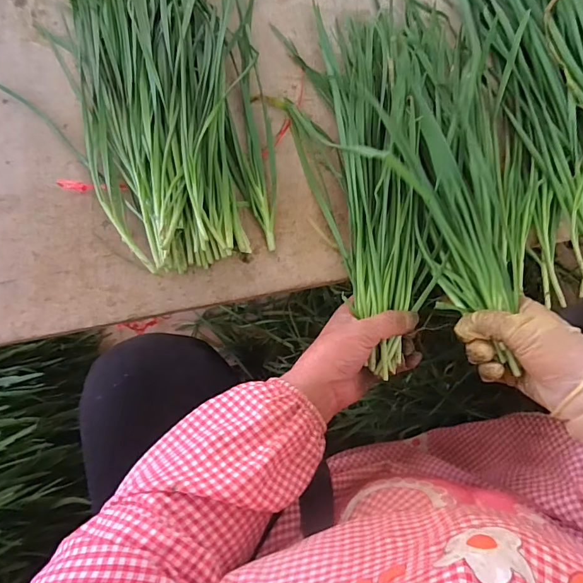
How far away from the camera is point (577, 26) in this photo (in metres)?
0.412

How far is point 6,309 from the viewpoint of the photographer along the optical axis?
0.415 meters

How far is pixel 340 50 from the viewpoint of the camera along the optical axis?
0.468m

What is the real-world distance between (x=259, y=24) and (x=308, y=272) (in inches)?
12.00

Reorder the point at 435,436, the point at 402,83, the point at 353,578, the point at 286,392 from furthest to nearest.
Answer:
the point at 435,436 → the point at 402,83 → the point at 286,392 → the point at 353,578

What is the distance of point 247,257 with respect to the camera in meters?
0.413

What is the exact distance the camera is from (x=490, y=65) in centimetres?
43.7

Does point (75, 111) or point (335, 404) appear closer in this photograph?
point (335, 404)

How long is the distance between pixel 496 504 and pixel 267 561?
187mm

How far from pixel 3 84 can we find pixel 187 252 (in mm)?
297

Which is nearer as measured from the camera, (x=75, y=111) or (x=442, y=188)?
(x=442, y=188)

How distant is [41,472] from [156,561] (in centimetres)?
39.4

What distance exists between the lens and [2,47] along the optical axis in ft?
1.591

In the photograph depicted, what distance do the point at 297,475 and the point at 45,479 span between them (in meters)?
0.410

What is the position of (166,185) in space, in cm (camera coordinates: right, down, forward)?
(-11.5, -9.8, 38.8)

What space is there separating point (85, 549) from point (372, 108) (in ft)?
1.368

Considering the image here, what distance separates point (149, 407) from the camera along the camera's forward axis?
0.335 meters

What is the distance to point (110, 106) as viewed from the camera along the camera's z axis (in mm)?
441

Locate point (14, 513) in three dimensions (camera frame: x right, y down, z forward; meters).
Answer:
(-0.327, 0.262, 0.500)

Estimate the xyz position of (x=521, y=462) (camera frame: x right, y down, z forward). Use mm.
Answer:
(228, 169, 406)

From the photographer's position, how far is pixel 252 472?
0.921 feet

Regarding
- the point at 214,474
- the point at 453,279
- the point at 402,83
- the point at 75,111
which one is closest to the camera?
the point at 214,474

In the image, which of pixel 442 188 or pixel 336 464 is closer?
pixel 442 188
